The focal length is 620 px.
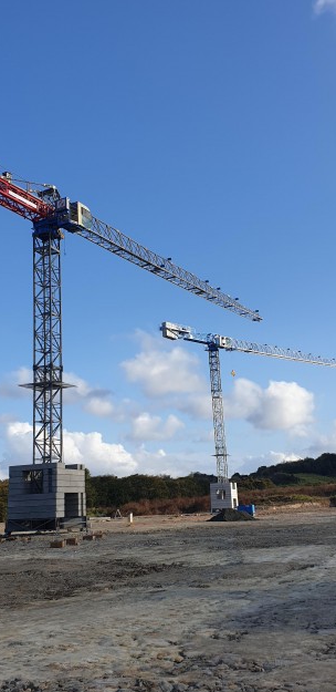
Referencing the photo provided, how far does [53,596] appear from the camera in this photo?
46.2 ft

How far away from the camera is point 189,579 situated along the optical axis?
49.9ft

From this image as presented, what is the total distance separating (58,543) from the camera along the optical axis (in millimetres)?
29633

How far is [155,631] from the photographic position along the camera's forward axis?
938cm

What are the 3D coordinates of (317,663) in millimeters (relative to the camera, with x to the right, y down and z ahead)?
(1666, 3528, 7096)

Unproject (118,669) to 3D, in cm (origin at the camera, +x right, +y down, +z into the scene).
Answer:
(-57, 375, 739)

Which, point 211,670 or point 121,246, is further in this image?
point 121,246

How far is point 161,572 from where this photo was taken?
17067 millimetres

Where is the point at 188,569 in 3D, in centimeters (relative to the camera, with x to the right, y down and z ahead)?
(56, 614, 1741)

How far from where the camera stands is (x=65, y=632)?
9654mm

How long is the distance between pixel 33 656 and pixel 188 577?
7.95 metres

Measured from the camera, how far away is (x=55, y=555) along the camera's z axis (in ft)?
83.5

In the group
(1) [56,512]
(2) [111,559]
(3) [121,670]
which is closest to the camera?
(3) [121,670]

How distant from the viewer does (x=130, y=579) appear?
1607 centimetres

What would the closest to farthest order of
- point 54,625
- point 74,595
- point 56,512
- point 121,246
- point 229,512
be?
point 54,625 → point 74,595 → point 56,512 → point 229,512 → point 121,246

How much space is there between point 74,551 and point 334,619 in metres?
18.7

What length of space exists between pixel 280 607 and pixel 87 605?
3876 mm

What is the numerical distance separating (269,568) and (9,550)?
17227 mm

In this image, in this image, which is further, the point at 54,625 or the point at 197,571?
the point at 197,571

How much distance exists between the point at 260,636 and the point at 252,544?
55.1 feet

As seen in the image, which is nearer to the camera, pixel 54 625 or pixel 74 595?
pixel 54 625

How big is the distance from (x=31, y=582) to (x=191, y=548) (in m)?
9.00

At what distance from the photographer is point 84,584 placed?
1579 centimetres
